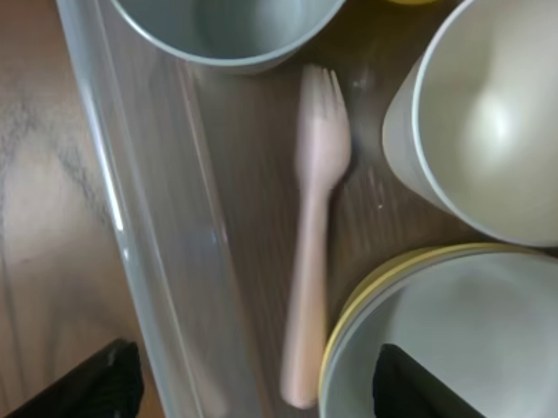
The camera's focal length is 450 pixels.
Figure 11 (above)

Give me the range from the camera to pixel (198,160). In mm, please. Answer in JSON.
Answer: {"value_mm": 214}
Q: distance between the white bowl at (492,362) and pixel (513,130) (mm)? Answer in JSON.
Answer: {"value_mm": 109}
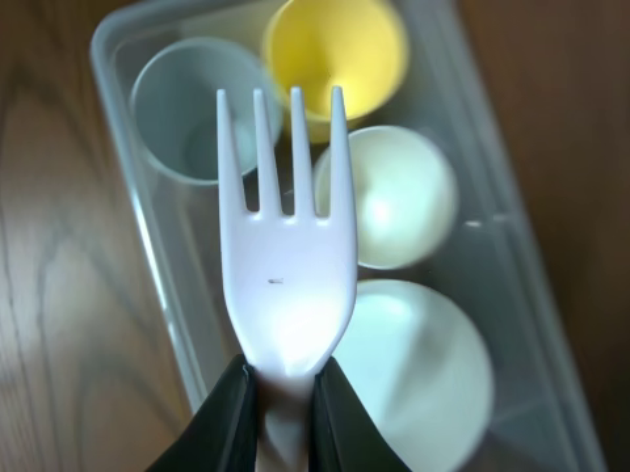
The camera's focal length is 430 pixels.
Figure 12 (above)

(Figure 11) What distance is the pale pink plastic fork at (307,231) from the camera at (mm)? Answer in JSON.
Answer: {"value_mm": 213}
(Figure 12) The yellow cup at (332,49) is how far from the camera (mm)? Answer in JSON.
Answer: {"value_mm": 242}
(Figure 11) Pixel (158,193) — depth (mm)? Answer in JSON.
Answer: {"value_mm": 216}
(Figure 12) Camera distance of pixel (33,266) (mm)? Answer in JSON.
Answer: {"value_mm": 275}
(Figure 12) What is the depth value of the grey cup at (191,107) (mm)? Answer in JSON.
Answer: {"value_mm": 267}
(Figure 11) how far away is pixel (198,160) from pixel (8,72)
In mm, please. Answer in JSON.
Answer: {"value_mm": 101}
